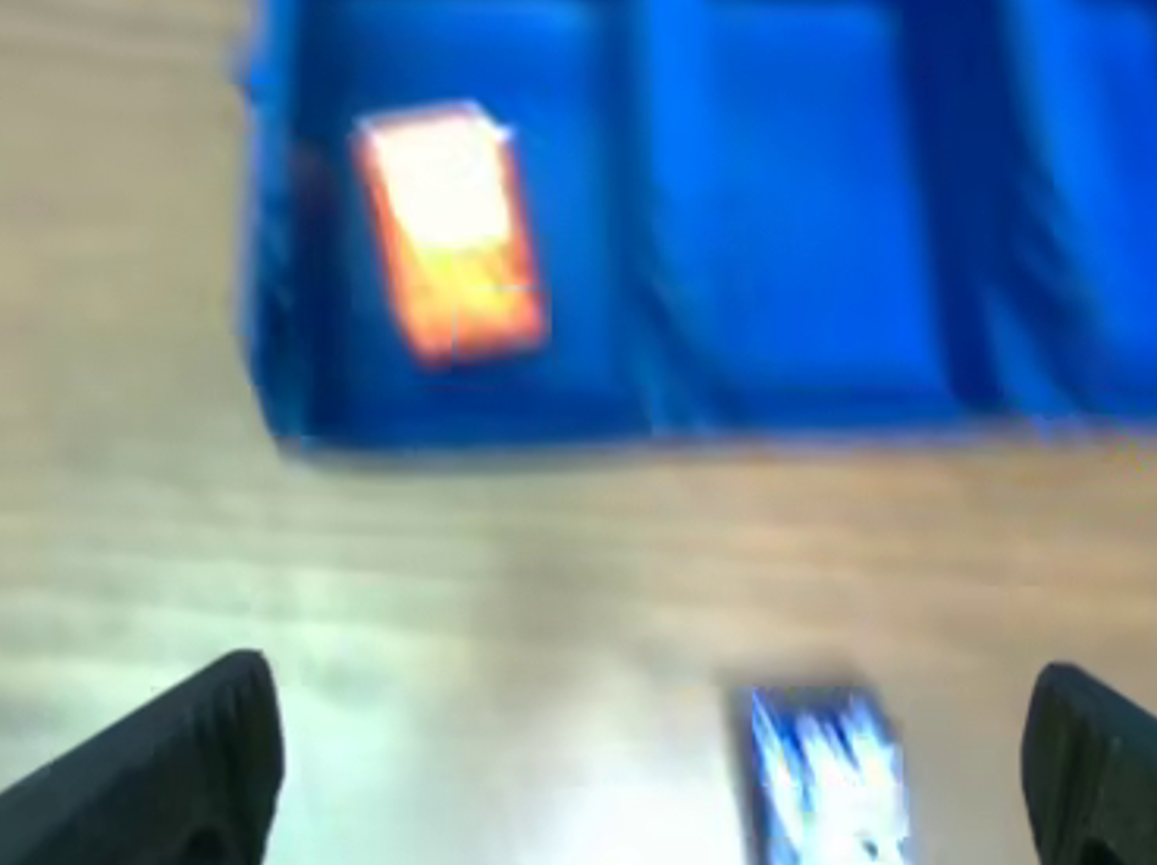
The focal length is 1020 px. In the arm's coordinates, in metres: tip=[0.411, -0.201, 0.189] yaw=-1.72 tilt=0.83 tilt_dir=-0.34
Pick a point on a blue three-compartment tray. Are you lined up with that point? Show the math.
Blue three-compartment tray: pixel (935, 79)
Going straight down, the gripper lands at: (527, 714)
Error right in the picture ≈ 0.112 m
Error up in the picture ≈ 0.190 m
Picture right, in the arm's axes = (cos(yaw), sin(yaw)) = (cos(-1.72), sin(-1.72)) = (-0.149, -0.989)
Picture up, in the arm's axes = (-sin(yaw), cos(yaw)) = (0.989, -0.149)
Move = error right × picture right + error up × picture up = 0.112 × (-0.149, -0.989) + 0.190 × (0.989, -0.149) = (0.171, -0.139) m
Goal = tip + move = (0.411, -0.201) + (0.171, -0.139) = (0.582, -0.340) m
Length of the move = √(0.171² + (-0.139)²) = 0.220 m
Lined up (within 0.02 m)? 0.220 ≥ 0.02, so no
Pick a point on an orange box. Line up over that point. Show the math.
Orange box: pixel (434, 148)
Going straight down, the gripper lands at: (527, 714)
Error right in the picture ≈ -0.036 m
Error up in the picture ≈ 0.139 m
Picture right, in the arm's axes = (cos(yaw), sin(yaw)) = (cos(-1.72), sin(-1.72)) = (-0.149, -0.989)
Picture up, in the arm's axes = (-sin(yaw), cos(yaw)) = (0.989, -0.149)
Move = error right × picture right + error up × picture up = -0.036 × (-0.149, -0.989) + 0.139 × (0.989, -0.149) = (0.143, 0.015) m
Goal = tip + move = (0.411, -0.201) + (0.143, 0.015) = (0.554, -0.186) m
Length of the move = √(0.143² + 0.015²) = 0.144 m
Already lined up (within 0.02 m)? 0.144 ≥ 0.02, so no
